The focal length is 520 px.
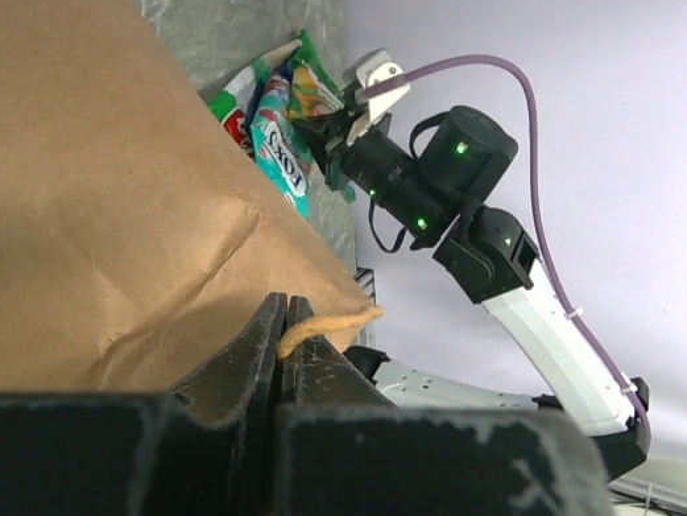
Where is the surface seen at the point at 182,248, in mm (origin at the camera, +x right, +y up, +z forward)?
(-47, 3, 147)

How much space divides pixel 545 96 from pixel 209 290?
71.7 cm

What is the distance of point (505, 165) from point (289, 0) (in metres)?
0.391

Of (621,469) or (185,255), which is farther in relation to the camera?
(621,469)

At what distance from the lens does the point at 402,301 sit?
98.3 centimetres

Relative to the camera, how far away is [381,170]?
498mm

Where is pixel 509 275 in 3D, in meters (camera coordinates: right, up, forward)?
(0.152, -0.015, 0.486)

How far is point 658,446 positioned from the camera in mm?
867

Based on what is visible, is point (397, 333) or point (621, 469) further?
point (397, 333)

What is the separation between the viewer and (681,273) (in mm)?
754

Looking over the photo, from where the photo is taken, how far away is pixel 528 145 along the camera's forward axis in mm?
781

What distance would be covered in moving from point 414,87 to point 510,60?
14.9 centimetres

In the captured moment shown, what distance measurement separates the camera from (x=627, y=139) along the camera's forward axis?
28.22 inches

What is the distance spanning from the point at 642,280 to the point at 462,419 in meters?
0.859

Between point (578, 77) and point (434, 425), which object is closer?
point (434, 425)

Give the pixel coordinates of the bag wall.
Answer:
[50, 159]

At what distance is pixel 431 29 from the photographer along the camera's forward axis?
77.9cm

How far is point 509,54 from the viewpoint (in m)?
0.743
